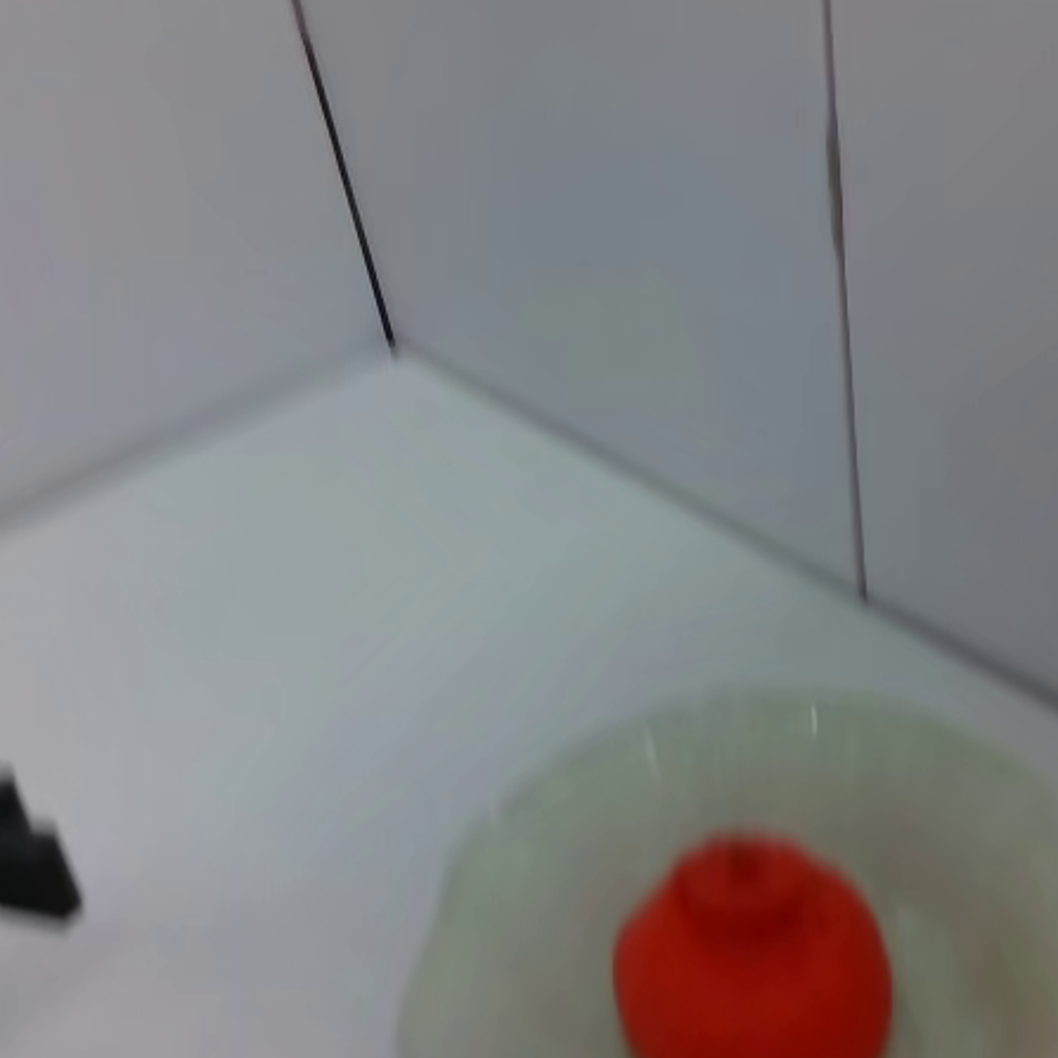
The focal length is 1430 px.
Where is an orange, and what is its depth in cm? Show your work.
Position in the image: (749, 964)
Opposite edges: (614, 964), (888, 964)
Apparent span = 888 - 614 = 274 px
Physical span ~ 8.5 cm
Depth = focal length * physical span / apparent span = 1430 * 8.5 / 274 = 44.4 cm
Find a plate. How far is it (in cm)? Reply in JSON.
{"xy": [524, 855], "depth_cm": 48.6}
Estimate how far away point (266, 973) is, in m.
0.520
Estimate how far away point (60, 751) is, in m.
0.634
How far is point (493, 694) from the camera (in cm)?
62.4
